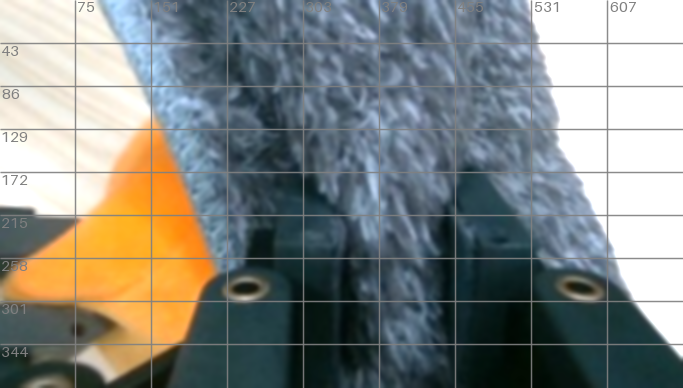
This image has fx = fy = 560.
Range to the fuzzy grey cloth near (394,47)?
0.080 m, roughly.

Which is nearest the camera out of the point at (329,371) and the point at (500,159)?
the point at (329,371)

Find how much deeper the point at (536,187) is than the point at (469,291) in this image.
Around 0.024 m deeper.

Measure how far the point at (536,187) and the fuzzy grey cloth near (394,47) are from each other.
About 0.039 m apart.

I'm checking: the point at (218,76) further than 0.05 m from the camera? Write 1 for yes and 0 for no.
1

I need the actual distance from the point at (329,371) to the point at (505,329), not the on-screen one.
Roughly 0.024 m in a straight line.

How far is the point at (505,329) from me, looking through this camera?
I'd estimate 0.077 m.

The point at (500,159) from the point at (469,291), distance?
Roughly 0.032 m in a straight line.

